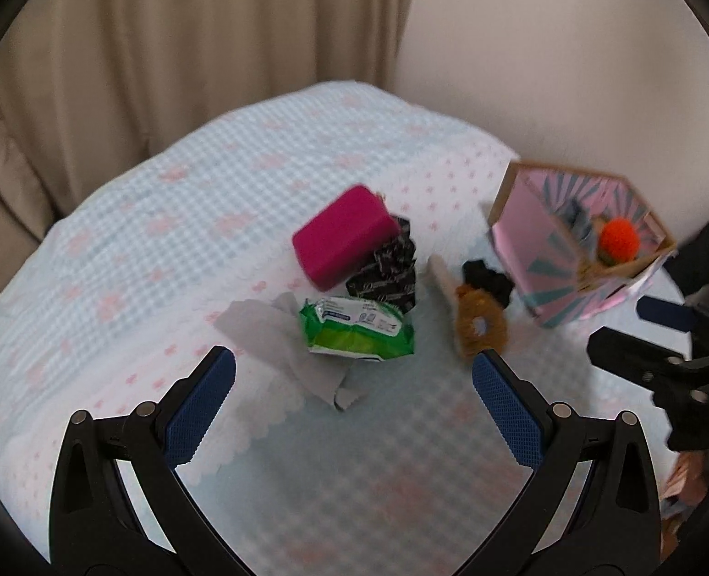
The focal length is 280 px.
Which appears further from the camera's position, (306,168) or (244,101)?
(244,101)

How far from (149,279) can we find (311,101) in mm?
463

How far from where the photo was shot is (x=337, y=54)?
601 mm

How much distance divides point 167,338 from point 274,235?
18.0cm

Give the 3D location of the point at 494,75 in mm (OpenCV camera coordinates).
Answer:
(353, -529, 492)

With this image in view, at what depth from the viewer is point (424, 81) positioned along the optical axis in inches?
25.28

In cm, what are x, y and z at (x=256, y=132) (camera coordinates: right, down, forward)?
(-17.7, -27.8, 43.0)

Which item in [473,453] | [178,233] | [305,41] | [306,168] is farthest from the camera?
[305,41]

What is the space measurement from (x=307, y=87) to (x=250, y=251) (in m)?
0.56

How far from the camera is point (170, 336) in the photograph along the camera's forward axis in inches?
9.80

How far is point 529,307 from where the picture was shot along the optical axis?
276 millimetres

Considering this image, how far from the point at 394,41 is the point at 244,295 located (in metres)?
0.81

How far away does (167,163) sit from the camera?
366 mm

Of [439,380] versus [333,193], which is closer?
[439,380]

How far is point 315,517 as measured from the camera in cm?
16.6

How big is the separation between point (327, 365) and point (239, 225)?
0.22 metres

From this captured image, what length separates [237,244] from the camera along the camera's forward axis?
327 millimetres

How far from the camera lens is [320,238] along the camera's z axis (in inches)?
10.80

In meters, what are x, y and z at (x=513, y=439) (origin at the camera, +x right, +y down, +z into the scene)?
(0.054, 0.053, 0.075)

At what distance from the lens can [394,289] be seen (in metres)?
0.26

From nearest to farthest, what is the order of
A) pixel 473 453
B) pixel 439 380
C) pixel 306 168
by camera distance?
pixel 473 453
pixel 439 380
pixel 306 168

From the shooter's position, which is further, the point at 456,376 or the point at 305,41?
the point at 305,41

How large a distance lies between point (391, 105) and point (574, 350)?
0.60m
